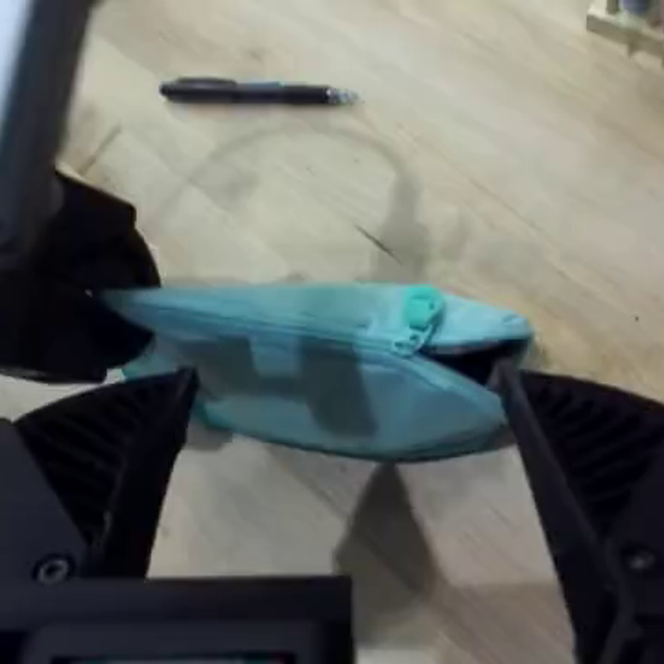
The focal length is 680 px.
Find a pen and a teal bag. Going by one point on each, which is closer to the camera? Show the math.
Pen: pixel (194, 91), depth ≈ 47.2 cm
Teal bag: pixel (345, 367), depth ≈ 29.4 cm
Compare the depths: 29.4 < 47.2
Closer: teal bag
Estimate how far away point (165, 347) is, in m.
0.336
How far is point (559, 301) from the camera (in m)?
0.374
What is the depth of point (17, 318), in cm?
25.9
